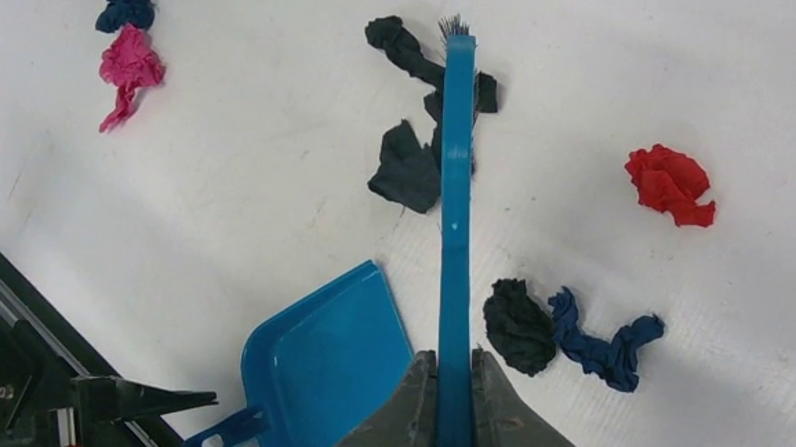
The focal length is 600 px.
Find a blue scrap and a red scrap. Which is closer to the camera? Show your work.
Blue scrap: pixel (130, 4), depth: about 50.5 cm
Red scrap: pixel (669, 180), depth: about 29.3 cm
Depths: 29.3 < 50.5
Closer to the camera: red scrap
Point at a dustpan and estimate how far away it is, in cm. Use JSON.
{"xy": [329, 352], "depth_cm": 39.4}
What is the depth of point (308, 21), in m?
0.442
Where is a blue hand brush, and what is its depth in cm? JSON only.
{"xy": [454, 382], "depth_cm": 11.6}
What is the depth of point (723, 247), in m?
0.304
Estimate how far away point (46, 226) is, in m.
0.542
